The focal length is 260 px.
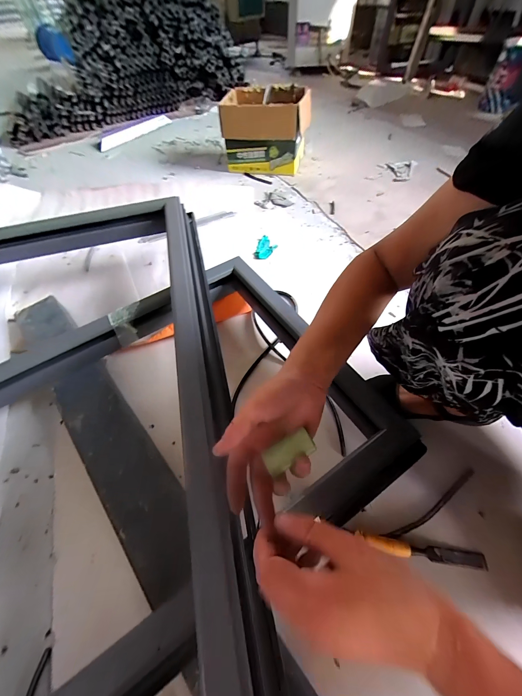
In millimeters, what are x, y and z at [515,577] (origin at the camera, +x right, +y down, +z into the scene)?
(380, 342, 386)

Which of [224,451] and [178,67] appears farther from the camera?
[178,67]

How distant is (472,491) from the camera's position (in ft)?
1.47

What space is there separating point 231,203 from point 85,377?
840 mm

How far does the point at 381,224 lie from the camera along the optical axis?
0.92 metres

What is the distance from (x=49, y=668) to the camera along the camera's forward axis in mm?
358

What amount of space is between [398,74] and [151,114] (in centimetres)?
178.7

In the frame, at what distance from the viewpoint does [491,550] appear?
40.5 centimetres

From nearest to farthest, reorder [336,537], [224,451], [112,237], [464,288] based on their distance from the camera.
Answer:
[464,288], [336,537], [224,451], [112,237]

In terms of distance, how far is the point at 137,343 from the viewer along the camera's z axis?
0.63 metres

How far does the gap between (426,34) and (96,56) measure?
202.9 cm

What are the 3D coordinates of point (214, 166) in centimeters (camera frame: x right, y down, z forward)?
(-23.4, -91.6, 130.6)

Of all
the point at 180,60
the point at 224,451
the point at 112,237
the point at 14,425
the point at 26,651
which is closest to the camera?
the point at 224,451

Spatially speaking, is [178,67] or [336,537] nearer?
[336,537]

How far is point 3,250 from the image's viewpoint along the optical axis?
0.64 metres

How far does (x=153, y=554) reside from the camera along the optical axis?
0.37m

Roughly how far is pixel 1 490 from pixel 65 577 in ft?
0.71

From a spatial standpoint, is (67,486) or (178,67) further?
(178,67)

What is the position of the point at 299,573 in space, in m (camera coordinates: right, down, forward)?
(0.027, 0.160, 0.184)

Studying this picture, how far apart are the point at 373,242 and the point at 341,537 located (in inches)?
36.19

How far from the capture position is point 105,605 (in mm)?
392

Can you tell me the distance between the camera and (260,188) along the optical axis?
1.12m

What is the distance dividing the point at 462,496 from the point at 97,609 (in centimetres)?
61.3
